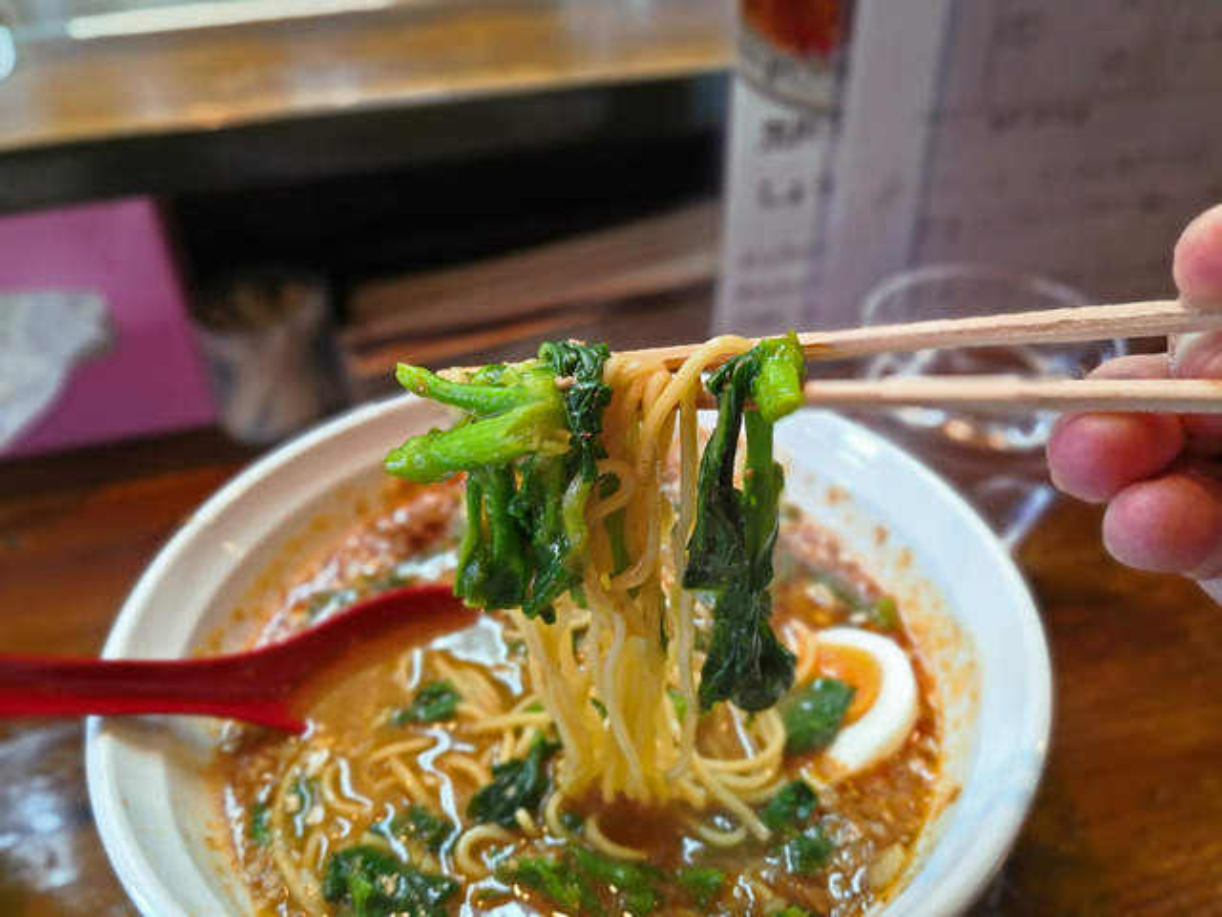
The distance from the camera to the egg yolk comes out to 39.4 cm.
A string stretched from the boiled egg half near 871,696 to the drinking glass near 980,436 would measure 13.7 cm.
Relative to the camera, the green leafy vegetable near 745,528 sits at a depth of 30.9 cm.
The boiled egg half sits 38.6 cm from the camera.
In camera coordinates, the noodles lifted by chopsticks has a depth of 32.5 cm.
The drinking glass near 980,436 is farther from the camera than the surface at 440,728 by 10.1 cm.
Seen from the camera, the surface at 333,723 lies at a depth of 38.5 cm.
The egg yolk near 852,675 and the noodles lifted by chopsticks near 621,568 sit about 10.2 cm from each other.
